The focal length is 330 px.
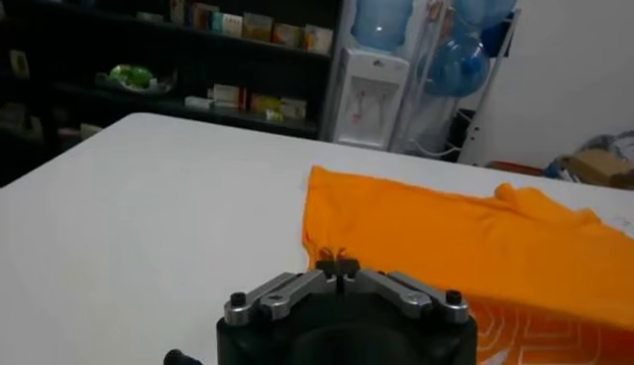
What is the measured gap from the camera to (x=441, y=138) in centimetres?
202.7

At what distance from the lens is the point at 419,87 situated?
160.7 centimetres

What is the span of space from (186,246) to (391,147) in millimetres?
1731

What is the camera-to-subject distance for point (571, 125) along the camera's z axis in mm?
2055

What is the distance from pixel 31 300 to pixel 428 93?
6.542 feet

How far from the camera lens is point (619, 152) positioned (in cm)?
200.5

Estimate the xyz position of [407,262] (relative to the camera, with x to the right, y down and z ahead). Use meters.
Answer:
(0.102, 0.084, 0.368)

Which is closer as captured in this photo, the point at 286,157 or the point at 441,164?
the point at 286,157

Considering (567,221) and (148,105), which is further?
(148,105)

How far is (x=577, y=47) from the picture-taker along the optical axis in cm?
184.3

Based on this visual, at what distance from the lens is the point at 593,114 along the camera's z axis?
6.653 ft

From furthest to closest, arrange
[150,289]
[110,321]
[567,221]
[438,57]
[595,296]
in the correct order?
[438,57], [567,221], [595,296], [150,289], [110,321]

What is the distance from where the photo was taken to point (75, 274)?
0.921 ft

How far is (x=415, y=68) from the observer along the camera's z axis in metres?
1.669

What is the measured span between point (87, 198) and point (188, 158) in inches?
6.05

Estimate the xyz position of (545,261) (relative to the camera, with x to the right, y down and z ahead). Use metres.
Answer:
(0.295, 0.095, 0.419)

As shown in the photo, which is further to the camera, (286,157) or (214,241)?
(286,157)

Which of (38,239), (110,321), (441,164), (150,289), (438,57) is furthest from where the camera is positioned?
(438,57)

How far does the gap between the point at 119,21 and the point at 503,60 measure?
2.026m

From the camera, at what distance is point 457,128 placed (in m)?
1.895

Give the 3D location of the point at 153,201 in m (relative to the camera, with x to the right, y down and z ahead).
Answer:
(-0.197, 0.017, 0.390)

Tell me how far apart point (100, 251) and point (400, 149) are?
1795 mm

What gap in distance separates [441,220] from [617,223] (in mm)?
358
